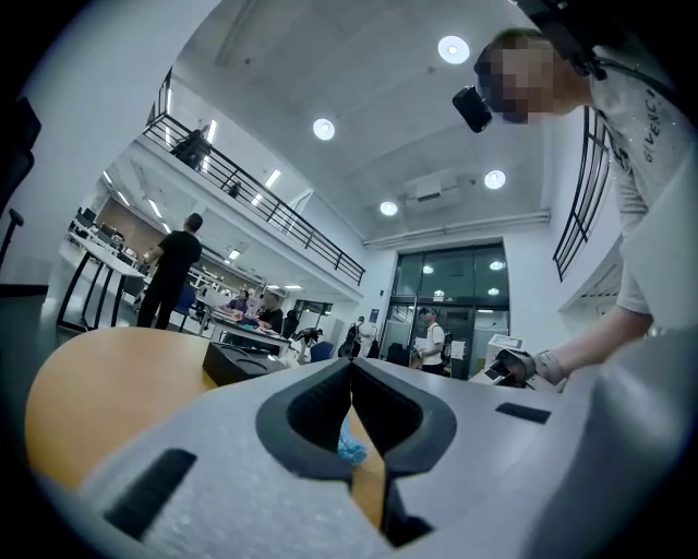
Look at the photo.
Prompt: What's the camera depth reading for point (418, 143), in metres?
Response: roughly 3.29 m

Prompt: What's the camera depth reading for point (347, 244), in metres?
Response: roughly 5.98 m

Prompt: Is point (224, 373) more in the foreground than point (360, 289)? (Y/N)
Response: Y

Prompt: What's the camera depth reading for point (494, 206), in metres?
Response: roughly 3.94 m

Prompt: Between point (347, 244) and point (494, 206), how far is it, in metres?
Response: roughly 5.16 m

